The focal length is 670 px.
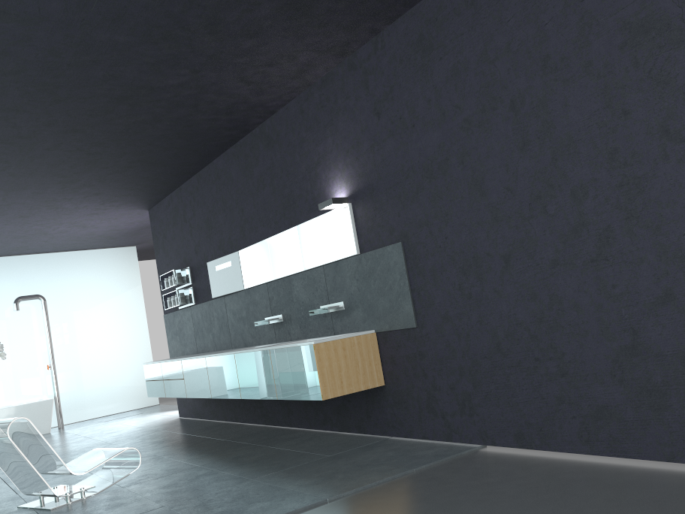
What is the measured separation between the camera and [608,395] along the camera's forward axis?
4.48m

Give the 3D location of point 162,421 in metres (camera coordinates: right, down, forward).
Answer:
(-3.19, 2.91, 11.80)

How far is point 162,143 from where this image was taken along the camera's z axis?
27.7 feet

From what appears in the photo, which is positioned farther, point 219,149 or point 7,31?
point 219,149

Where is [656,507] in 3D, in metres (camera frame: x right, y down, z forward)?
(1.67, 1.33, 3.48)

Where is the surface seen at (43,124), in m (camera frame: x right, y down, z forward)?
(-3.14, -1.39, 7.09)

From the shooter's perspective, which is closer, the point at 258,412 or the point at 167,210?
the point at 258,412

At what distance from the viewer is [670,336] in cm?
408

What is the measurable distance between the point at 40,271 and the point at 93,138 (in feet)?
26.2

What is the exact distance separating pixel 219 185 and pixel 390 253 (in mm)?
3989

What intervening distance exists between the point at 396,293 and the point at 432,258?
61 cm

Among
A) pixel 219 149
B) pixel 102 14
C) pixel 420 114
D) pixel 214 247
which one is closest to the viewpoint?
pixel 102 14

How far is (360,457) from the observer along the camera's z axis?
5.94 meters

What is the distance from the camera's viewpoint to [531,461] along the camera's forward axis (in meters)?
4.84

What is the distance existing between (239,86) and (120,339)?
10.0 metres

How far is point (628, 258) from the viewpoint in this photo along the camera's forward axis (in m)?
4.27

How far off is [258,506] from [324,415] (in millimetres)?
2828

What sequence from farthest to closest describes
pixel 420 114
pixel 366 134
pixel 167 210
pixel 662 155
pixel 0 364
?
pixel 0 364 > pixel 167 210 > pixel 366 134 > pixel 420 114 > pixel 662 155

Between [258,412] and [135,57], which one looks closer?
[135,57]

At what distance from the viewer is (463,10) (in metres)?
5.30

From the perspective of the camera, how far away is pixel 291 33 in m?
5.90

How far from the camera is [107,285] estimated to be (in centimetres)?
1538

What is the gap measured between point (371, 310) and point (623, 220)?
2.94 meters
